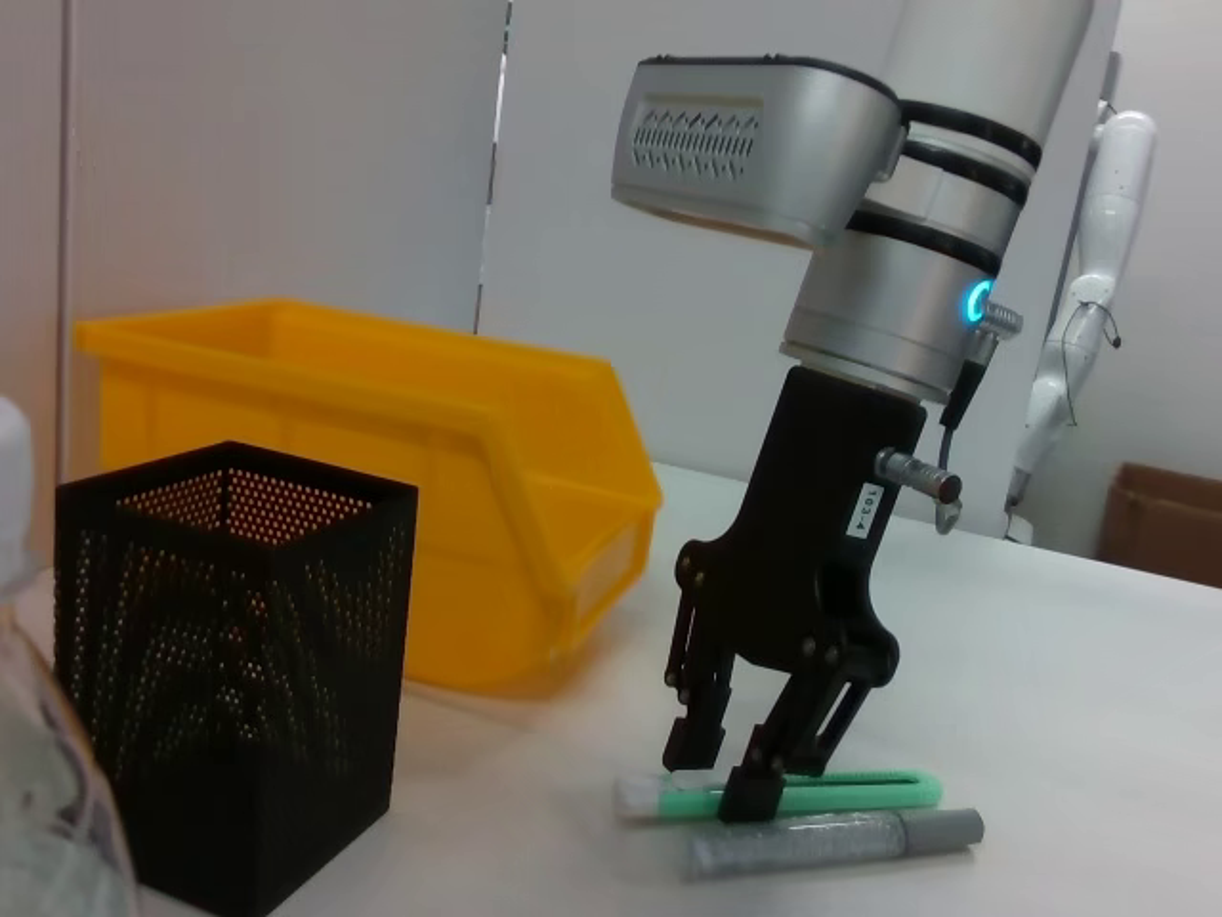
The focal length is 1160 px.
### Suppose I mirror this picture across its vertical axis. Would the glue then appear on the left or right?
left

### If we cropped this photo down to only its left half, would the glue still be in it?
no

